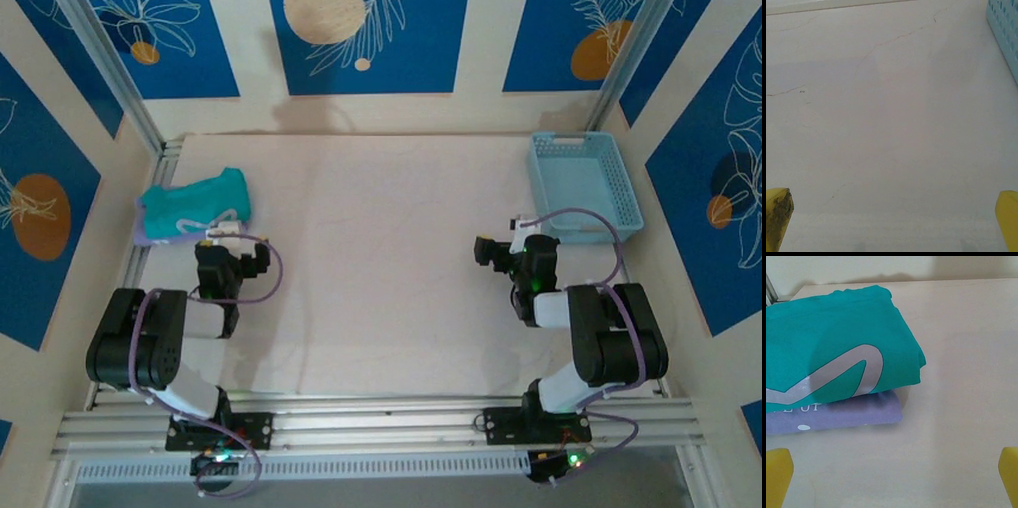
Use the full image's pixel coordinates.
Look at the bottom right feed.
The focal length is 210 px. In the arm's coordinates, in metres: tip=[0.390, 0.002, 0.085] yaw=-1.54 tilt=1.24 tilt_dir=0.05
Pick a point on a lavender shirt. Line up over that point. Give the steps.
Lavender shirt: pixel (828, 418)
Going straight down, the gripper lands at: (900, 504)
Offset right in the picture ≈ -0.056 m
Offset up in the picture ≈ 0.056 m
Picture right, in the arm's axes = (cos(yaw), sin(yaw)) = (cos(-1.54), sin(-1.54)) = (0.031, -1.000)
Picture up, in the arm's axes = (-sin(yaw), cos(yaw)) = (1.000, 0.031)
Move = offset right × picture right + offset up × picture up = -0.056 × (0.031, -1.000) + 0.056 × (1.000, 0.031) = (0.054, 0.058) m
Goal = tip + move = (0.390, 0.002) + (0.054, 0.058) = (0.444, 0.060) m
Distance to move = √(0.054² + 0.058²) = 0.079 m
Lined up before moving (within 0.02 m)? 0.079 ≥ 0.02, so no
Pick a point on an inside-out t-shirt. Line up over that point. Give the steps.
Inside-out t-shirt: pixel (813, 350)
Going straight down, the gripper lands at: (900, 504)
Offset right in the picture ≈ -0.057 m
Offset up in the picture ≈ 0.077 m
Picture right, in the arm's axes = (cos(yaw), sin(yaw)) = (cos(-1.54), sin(-1.54)) = (0.031, -1.000)
Picture up, in the arm's axes = (-sin(yaw), cos(yaw)) = (1.000, 0.031)
Move = offset right × picture right + offset up × picture up = -0.057 × (0.031, -1.000) + 0.077 × (1.000, 0.031) = (0.075, 0.059) m
Goal = tip + move = (0.390, 0.002) + (0.075, 0.059) = (0.465, 0.061) m
Distance to move = √(0.075² + 0.059²) = 0.095 m
Lined up before moving (within 0.02 m)? 0.095 ≥ 0.02, so no
